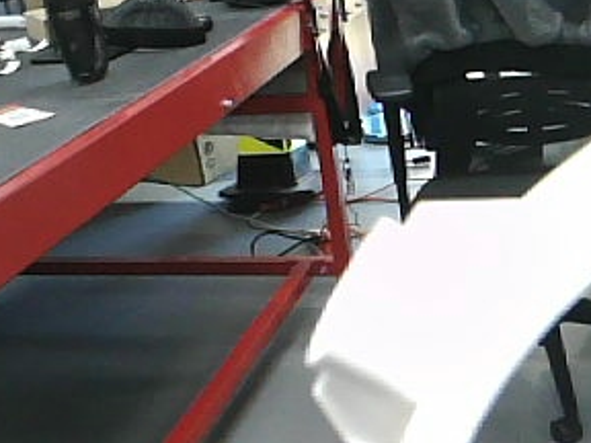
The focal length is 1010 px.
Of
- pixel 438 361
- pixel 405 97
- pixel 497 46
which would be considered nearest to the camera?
pixel 438 361

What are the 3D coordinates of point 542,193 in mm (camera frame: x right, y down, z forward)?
(26, -3, 104)

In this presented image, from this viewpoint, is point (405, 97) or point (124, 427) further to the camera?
point (124, 427)

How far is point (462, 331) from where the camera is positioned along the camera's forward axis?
94mm

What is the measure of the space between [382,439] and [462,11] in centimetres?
202.3

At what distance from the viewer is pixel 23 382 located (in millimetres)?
2442

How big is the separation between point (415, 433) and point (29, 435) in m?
2.237

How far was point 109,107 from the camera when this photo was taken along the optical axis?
156.3 cm

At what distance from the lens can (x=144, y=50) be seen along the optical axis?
1.922 meters

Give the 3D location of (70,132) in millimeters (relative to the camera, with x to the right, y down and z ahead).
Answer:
(-309, -124, 1461)

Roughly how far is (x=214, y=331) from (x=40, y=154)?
1175 mm

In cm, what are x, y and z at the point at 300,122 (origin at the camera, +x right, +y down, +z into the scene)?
(1.3, -22.5, 231.1)

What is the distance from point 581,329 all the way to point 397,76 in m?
0.722

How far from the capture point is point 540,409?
6.343 feet

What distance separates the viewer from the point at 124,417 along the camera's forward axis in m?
2.208

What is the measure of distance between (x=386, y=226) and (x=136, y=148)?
1.450 metres

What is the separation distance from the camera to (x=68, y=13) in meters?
1.695

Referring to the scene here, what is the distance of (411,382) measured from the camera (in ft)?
0.308

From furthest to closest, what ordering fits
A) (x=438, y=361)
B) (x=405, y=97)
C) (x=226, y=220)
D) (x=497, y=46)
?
(x=226, y=220)
(x=497, y=46)
(x=405, y=97)
(x=438, y=361)

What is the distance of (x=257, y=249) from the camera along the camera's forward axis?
286.8 cm

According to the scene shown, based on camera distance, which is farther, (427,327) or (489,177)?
(489,177)

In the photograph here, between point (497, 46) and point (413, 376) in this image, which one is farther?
point (497, 46)
